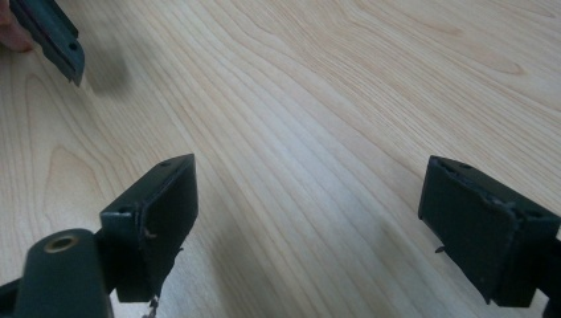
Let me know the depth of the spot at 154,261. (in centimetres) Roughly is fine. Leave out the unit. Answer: 7
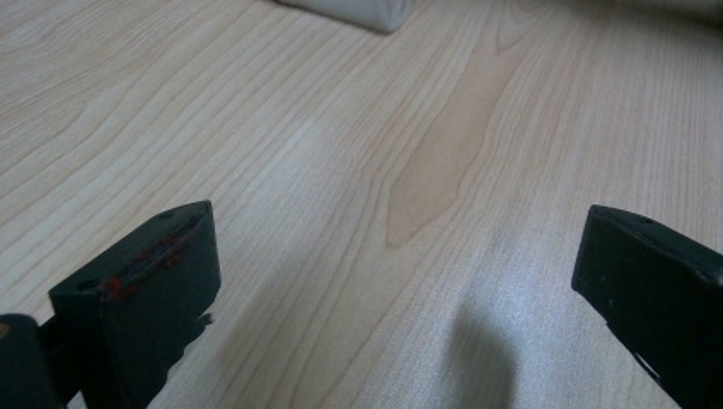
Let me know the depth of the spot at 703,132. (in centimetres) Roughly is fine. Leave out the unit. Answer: 17
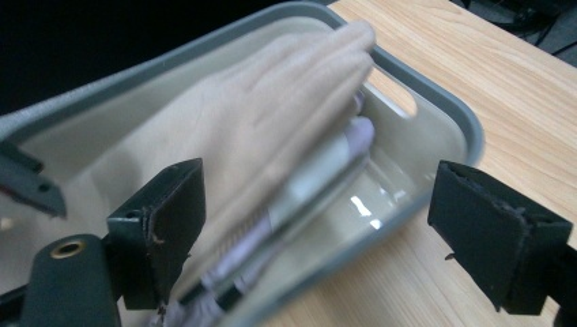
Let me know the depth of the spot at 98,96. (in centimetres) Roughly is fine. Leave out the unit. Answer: 22
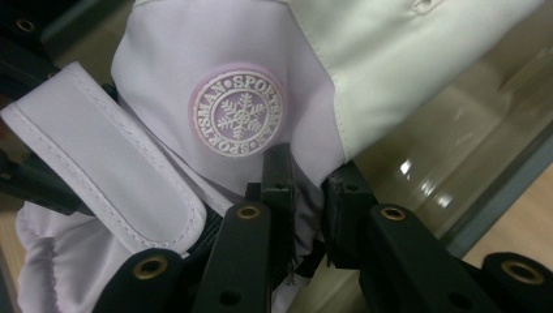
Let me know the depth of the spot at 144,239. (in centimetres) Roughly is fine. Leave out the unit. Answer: 8
